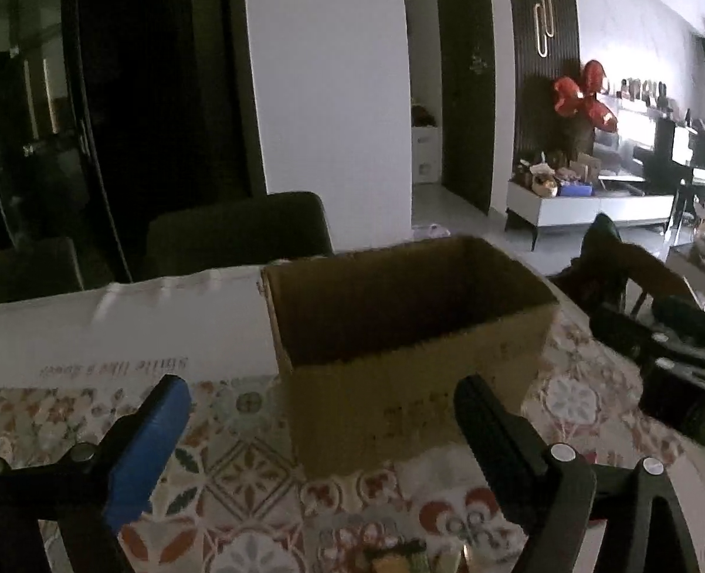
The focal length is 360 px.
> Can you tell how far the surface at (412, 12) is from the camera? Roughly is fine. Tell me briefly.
Close to 119 inches.
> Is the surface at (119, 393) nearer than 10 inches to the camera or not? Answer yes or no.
no
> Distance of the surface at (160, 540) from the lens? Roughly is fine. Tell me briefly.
The depth is 9 inches.
